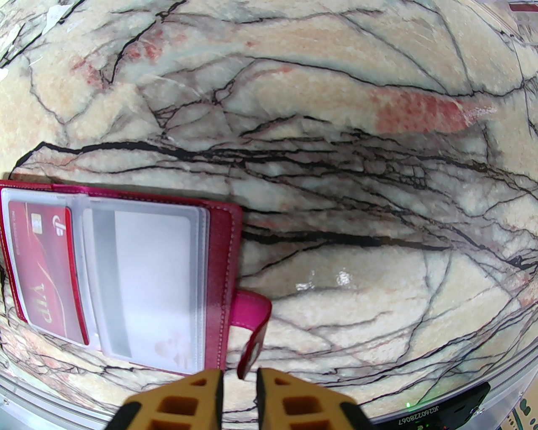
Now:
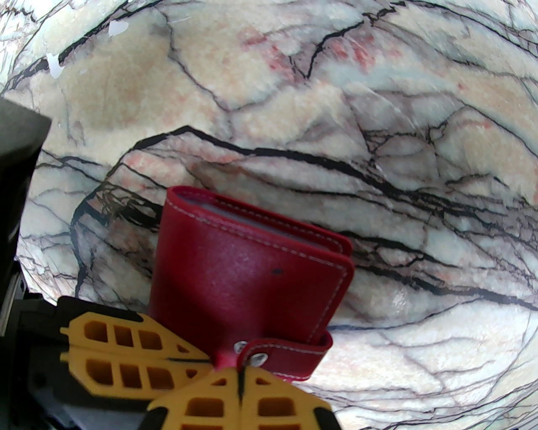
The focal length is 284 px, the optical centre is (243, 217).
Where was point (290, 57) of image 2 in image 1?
[100, 70]
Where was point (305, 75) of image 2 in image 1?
[109, 81]
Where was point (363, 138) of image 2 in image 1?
[154, 118]
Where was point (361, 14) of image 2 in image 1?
[155, 15]
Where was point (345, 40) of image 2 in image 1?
[139, 42]
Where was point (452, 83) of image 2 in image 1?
[240, 44]
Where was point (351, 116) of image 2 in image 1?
[143, 103]
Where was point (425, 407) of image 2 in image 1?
[320, 367]
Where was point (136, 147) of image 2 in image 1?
[16, 165]
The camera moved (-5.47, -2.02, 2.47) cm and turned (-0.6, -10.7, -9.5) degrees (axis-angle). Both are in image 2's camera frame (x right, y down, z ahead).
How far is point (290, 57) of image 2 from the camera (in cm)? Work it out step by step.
Match in image 1: (100, 70)
Lens distortion: too large to triangulate
Depth ≈ 9.6 cm
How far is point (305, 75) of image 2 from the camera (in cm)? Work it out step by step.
Match in image 1: (109, 81)
Lens distortion: too large to triangulate
Depth ≈ 9.7 cm
